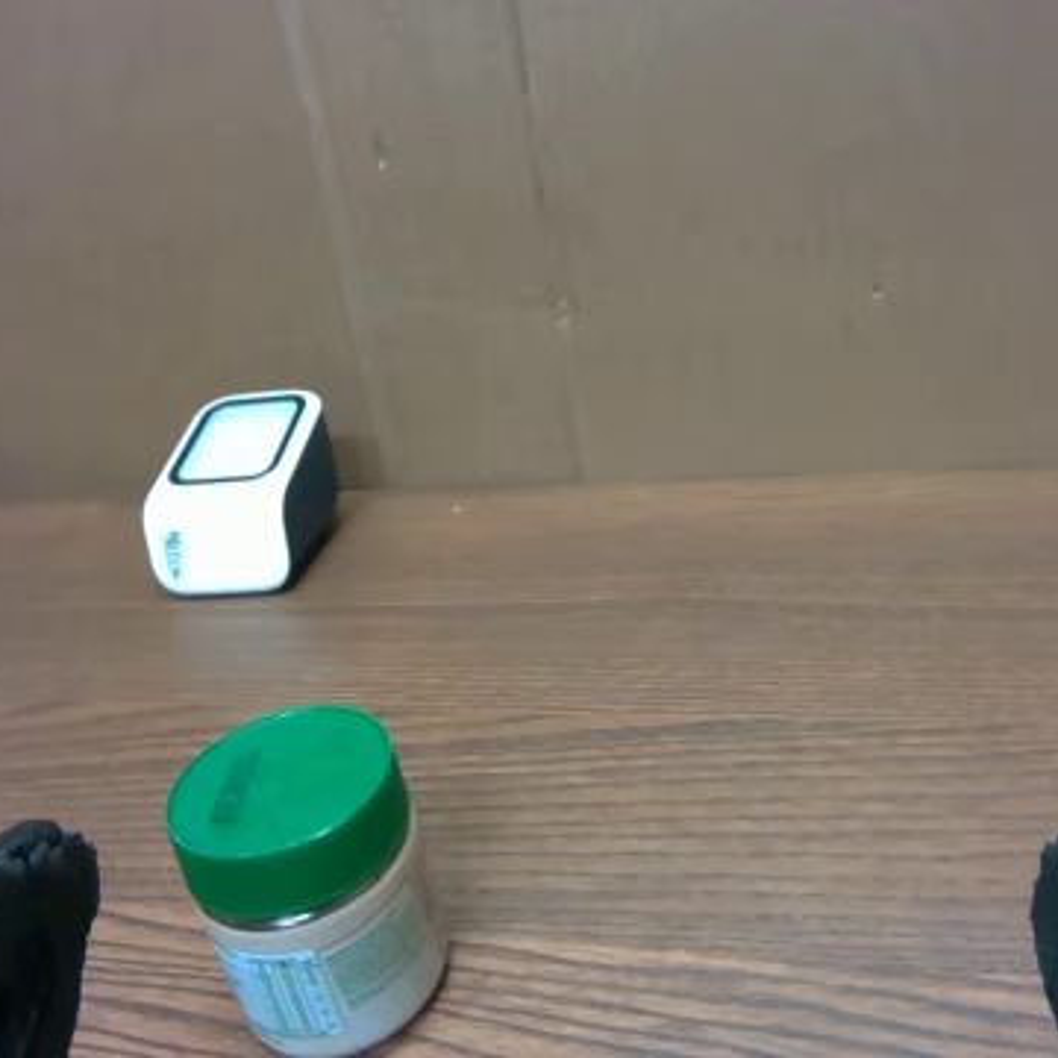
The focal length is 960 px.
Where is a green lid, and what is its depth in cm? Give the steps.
Pixel: (286, 806)
Opposite edges: (175, 852), (401, 776)
Span in the image = sqrt((401 - 175)^2 + (852 - 776)^2) = 238 px
Actual span: about 6.2 cm
Distance from the camera = focal length * actual span / span in the image = 960 * 6.2 / 238 = 25.0 cm
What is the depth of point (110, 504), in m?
0.75
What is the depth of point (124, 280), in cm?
68.1
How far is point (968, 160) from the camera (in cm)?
52.1
